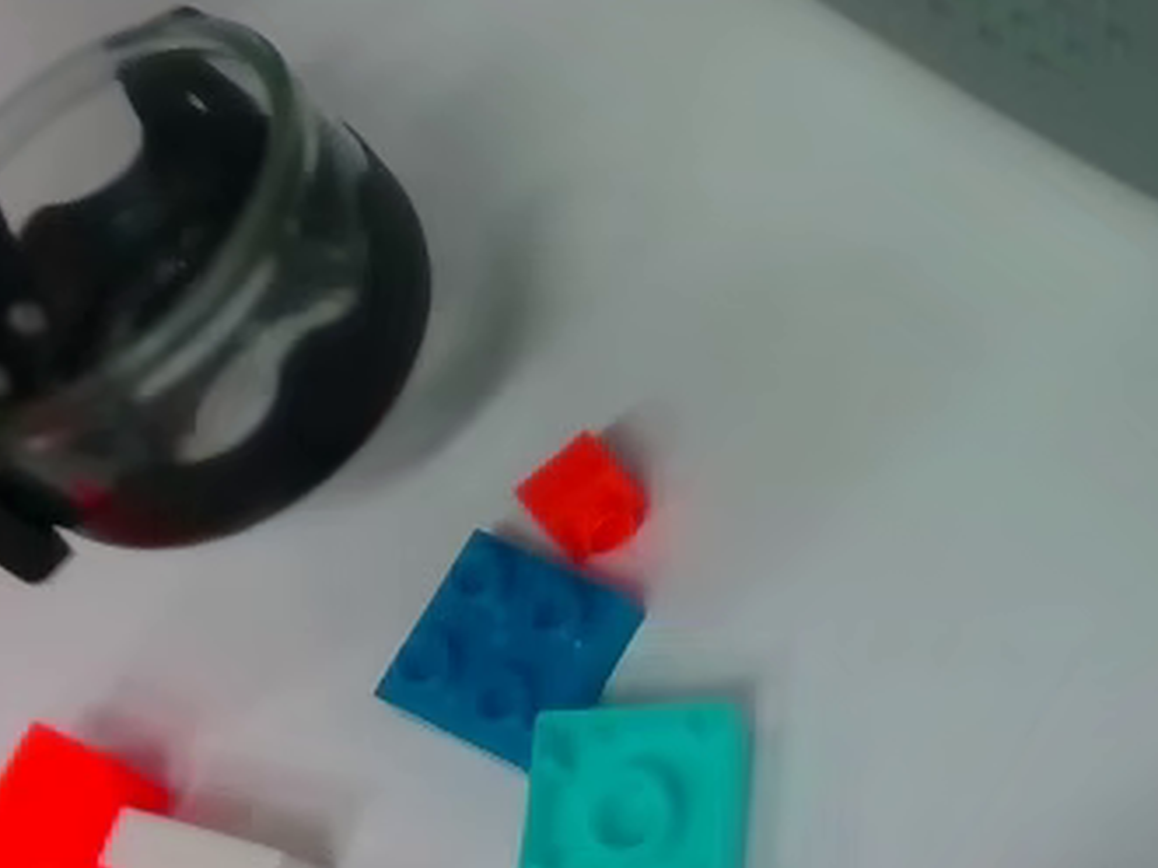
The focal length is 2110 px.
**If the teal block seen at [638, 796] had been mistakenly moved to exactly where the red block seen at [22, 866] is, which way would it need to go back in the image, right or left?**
right

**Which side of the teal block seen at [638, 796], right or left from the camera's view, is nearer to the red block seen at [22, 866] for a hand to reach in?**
left

